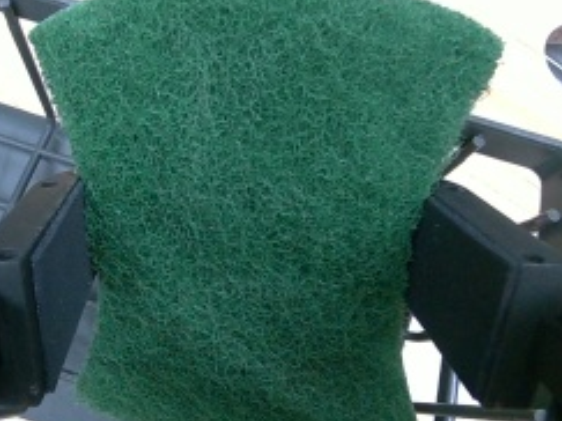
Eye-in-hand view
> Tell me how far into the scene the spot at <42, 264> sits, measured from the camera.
6.8cm.
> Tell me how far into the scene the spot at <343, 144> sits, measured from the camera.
7.5cm.
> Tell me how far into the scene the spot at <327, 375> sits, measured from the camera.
8.7cm.
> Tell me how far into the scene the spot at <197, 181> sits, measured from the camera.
7.5cm.
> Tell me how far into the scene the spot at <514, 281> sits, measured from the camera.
7.2cm.
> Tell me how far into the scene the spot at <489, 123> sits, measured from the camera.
11.1cm.
